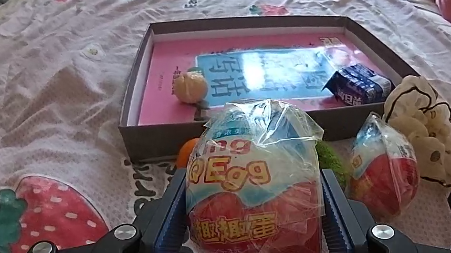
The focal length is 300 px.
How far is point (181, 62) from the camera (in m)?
0.36
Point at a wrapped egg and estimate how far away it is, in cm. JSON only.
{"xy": [257, 197], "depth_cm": 8.5}
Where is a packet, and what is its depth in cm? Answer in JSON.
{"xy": [358, 85], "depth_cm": 27.3}
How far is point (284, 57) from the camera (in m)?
0.38
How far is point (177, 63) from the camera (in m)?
0.35
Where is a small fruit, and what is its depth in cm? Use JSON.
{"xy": [191, 86], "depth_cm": 27.2}
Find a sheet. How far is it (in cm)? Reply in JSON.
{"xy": [47, 58], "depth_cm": 32.3}
